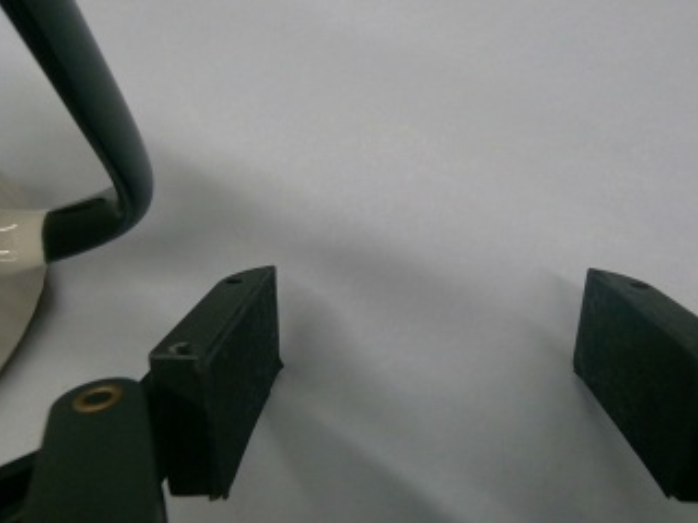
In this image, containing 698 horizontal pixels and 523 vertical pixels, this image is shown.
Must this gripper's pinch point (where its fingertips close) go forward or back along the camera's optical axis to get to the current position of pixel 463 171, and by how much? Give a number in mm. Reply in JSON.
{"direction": "forward", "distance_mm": 22}

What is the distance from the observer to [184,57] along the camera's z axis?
166mm

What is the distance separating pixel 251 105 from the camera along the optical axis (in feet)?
0.498

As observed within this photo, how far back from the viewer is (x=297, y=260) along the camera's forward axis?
0.121m

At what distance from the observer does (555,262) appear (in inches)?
4.56

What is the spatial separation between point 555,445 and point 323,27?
0.154 meters

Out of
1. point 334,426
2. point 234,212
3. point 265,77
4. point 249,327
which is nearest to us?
point 249,327

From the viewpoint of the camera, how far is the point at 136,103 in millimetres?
155

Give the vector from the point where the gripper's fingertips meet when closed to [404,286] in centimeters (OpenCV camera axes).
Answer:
(-0.3, 0.0, 0.4)

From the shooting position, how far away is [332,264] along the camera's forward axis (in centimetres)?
11.9

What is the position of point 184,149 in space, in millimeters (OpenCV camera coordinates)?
(-48, -33, 143)

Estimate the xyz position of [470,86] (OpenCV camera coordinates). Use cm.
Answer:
(3.9, -5.7, 15.1)

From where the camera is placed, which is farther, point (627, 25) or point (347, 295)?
point (627, 25)

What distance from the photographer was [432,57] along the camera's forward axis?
160 mm

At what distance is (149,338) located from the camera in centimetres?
11.3

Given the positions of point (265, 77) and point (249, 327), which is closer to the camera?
point (249, 327)

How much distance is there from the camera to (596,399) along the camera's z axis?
3.47 inches

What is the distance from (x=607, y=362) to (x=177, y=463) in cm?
6.8

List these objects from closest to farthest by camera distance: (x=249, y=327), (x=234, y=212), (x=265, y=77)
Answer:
(x=249, y=327), (x=234, y=212), (x=265, y=77)

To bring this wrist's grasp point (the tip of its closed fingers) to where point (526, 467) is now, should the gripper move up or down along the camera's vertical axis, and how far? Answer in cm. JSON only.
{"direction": "down", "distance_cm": 3.5}

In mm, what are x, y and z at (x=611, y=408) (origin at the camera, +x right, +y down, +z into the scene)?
(44, 25, 76)

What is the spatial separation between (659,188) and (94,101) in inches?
5.32

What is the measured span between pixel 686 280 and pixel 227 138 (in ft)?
0.429

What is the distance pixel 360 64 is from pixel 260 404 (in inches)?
4.77

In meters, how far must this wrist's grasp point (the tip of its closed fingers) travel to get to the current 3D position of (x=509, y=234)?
0.030

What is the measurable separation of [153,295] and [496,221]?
8.8 centimetres
